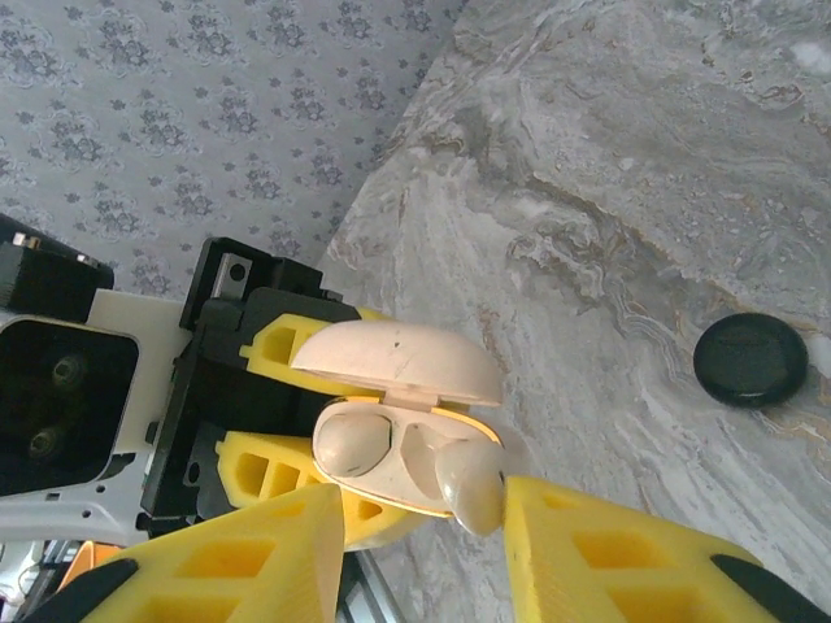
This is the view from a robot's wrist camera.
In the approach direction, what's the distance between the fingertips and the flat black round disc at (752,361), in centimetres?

Looks like 14.1cm.

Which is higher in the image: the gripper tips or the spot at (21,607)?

The gripper tips are higher in the image.

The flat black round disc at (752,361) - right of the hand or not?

yes

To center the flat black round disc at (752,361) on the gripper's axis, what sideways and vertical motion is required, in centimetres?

You'd move 16.1cm right and 5.6cm down.

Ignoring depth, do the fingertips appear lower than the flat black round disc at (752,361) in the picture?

Yes.

